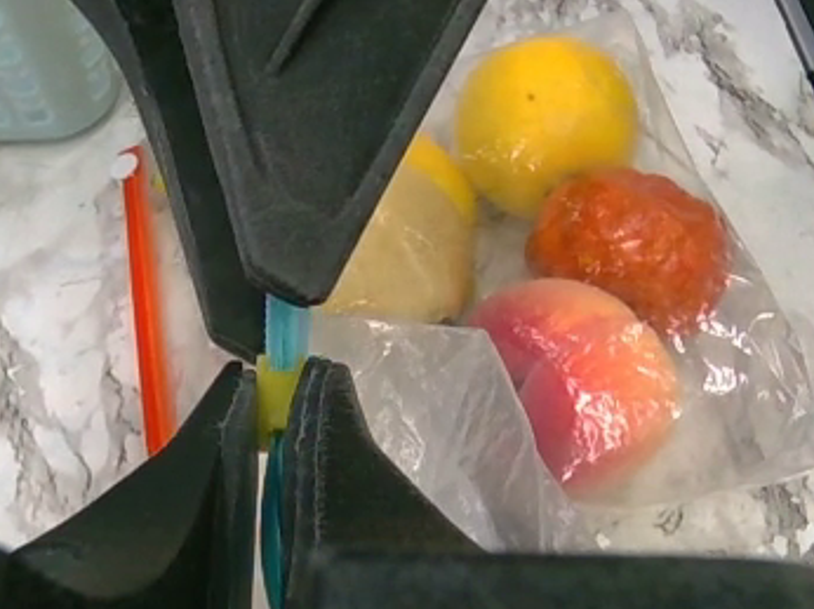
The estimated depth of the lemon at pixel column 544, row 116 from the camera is 384mm.
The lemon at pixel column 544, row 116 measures 78mm across.
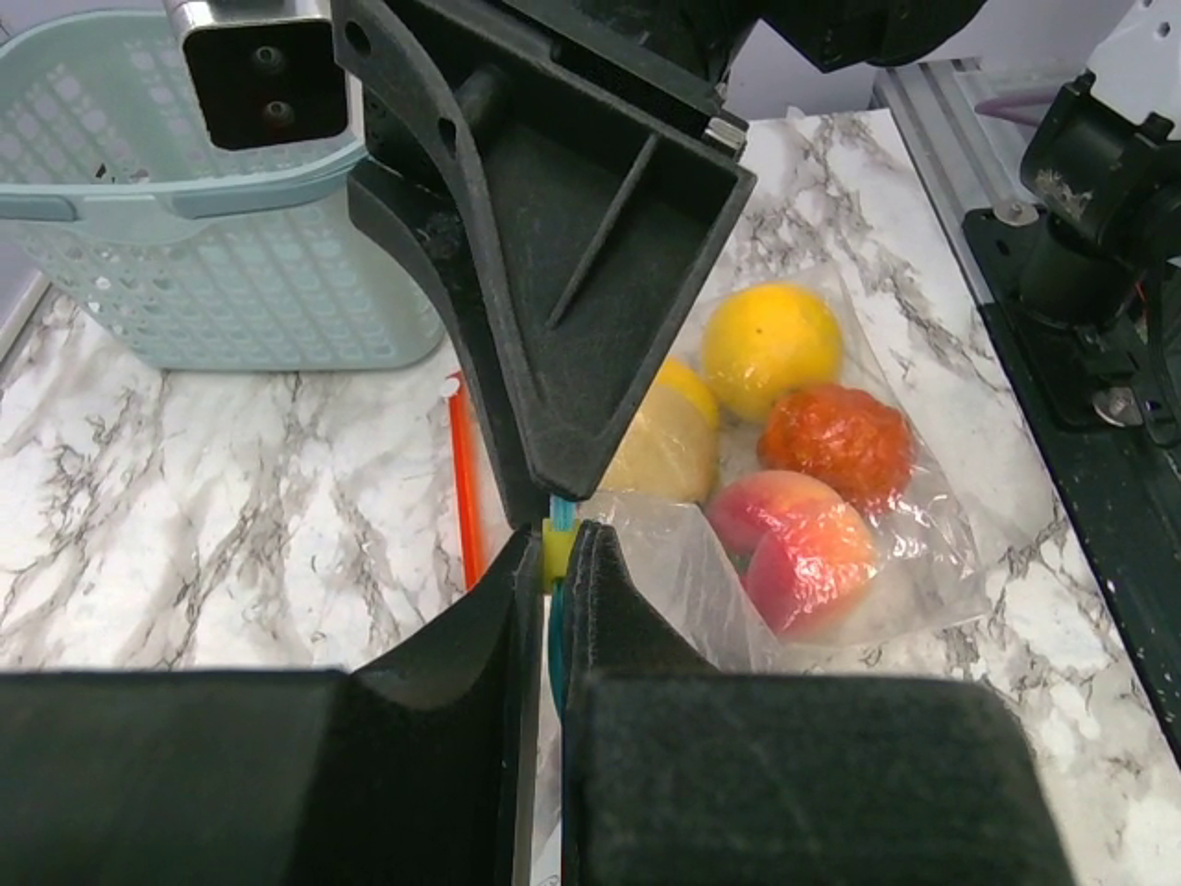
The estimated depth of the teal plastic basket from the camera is 401mm.
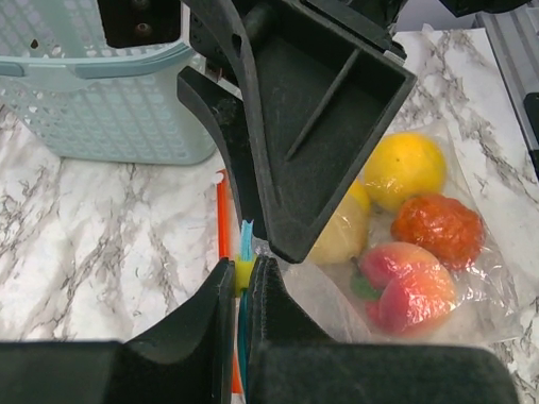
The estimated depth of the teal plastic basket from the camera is 422mm.
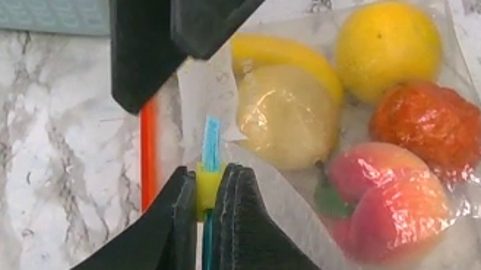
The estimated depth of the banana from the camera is 459mm.
